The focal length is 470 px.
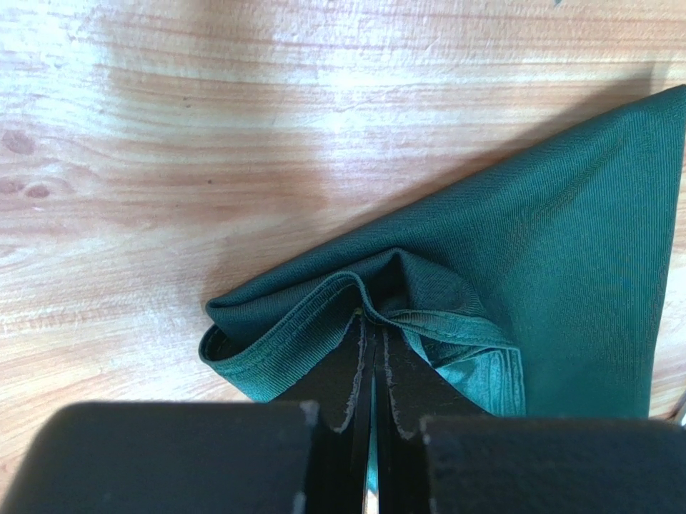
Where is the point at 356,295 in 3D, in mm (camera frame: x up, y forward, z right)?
(-12, 139, 4)

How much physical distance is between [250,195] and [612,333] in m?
0.175

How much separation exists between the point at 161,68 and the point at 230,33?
0.016m

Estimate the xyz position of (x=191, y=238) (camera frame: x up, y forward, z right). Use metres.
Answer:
(0.005, 0.122, -0.039)

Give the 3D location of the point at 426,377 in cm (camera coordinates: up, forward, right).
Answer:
(-2.3, 8.9, 1.6)

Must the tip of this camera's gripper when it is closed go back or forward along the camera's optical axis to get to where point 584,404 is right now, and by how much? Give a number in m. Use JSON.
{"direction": "forward", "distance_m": 0.084}

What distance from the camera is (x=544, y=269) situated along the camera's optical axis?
6.57 inches

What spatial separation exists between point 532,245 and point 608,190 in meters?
0.030

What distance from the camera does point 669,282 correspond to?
0.645 feet

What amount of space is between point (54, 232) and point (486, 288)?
5.13 inches

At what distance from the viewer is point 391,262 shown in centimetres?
13.8

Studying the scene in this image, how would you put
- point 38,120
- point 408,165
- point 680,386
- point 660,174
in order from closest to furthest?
point 38,120 → point 408,165 → point 660,174 → point 680,386

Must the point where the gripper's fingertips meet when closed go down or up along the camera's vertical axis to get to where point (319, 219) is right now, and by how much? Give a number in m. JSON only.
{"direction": "up", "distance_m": 0.031}

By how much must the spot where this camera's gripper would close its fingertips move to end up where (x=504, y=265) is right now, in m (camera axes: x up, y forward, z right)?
(0.018, 0.011, 0.046)

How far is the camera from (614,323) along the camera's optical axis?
19.6 cm

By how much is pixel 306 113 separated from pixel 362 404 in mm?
67

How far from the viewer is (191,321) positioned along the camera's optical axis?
0.459 ft

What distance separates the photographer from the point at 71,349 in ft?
0.443

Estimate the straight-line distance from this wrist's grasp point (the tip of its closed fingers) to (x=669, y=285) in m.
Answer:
0.146

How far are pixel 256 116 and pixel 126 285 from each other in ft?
0.189

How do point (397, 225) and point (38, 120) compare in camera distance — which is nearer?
point (38, 120)

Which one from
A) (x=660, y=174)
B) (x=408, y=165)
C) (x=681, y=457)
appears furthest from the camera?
(x=660, y=174)

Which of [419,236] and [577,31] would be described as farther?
[419,236]

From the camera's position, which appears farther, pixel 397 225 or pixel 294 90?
pixel 397 225

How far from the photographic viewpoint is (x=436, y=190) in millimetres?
133

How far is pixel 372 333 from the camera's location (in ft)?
0.393

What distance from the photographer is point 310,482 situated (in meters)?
0.034
